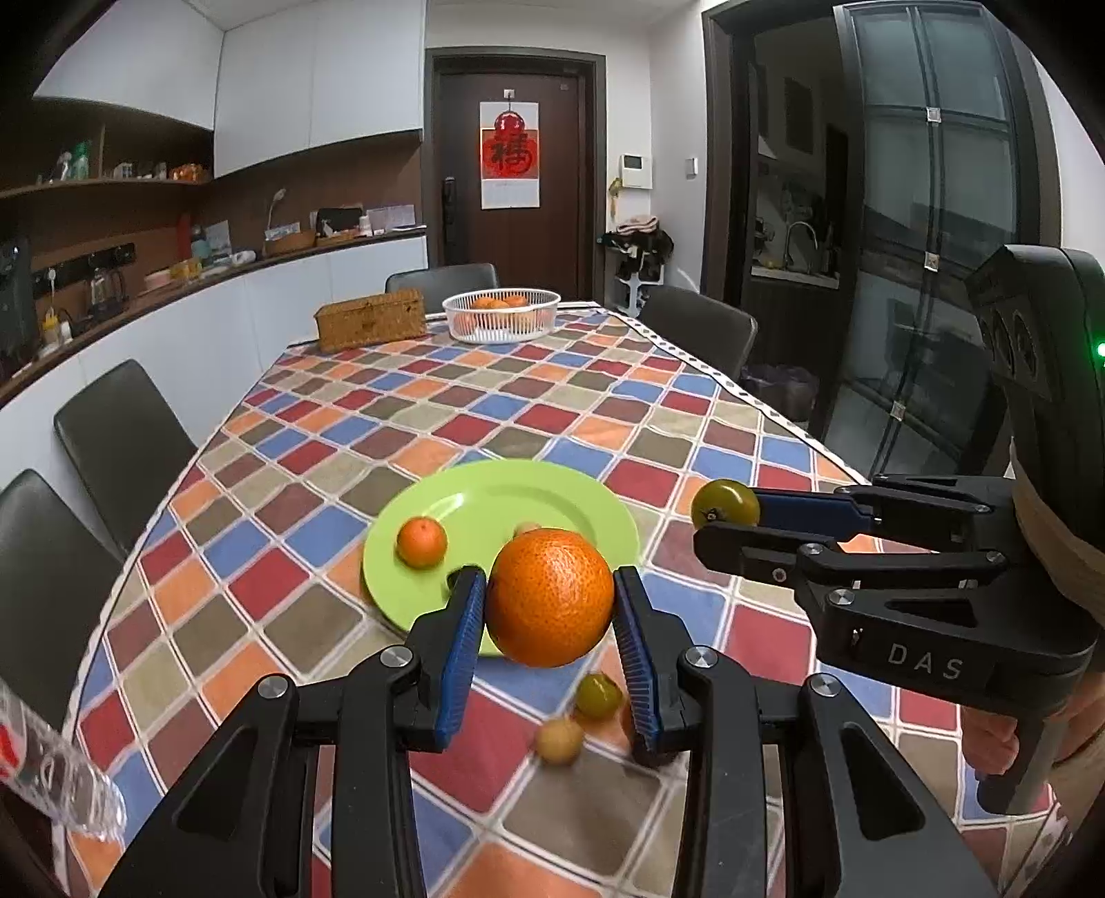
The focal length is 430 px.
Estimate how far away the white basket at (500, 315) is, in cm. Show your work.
True span ≈ 23.4 cm
Edge pixels: (446, 317), (556, 314)
Apparent span = sqrt((556 - 446)^2 + (317 - 314)^2) = 110 px
Depth = focal length * true span / apparent span = 430 * 23.4 / 110 = 91.5 cm
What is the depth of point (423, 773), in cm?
18.9
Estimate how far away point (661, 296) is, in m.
0.898
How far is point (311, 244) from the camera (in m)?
1.583
